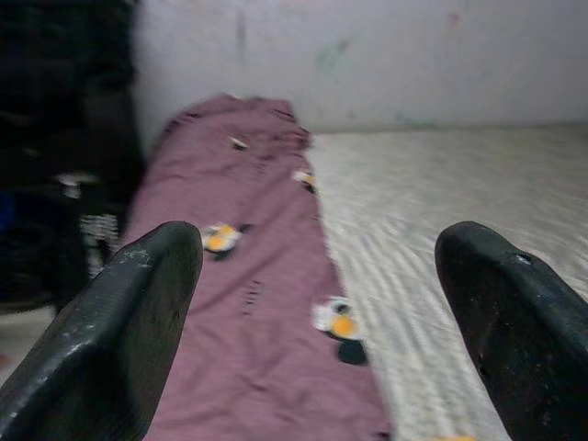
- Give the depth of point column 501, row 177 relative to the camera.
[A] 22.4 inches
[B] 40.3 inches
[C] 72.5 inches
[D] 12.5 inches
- B
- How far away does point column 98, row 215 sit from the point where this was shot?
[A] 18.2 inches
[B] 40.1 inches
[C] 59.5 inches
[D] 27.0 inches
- B
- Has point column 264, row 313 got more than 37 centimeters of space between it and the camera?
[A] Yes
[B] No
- A
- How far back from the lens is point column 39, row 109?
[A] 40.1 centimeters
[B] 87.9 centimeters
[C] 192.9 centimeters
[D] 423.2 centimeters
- B
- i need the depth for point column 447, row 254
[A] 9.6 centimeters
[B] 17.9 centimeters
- A
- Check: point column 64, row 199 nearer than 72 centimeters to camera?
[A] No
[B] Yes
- A
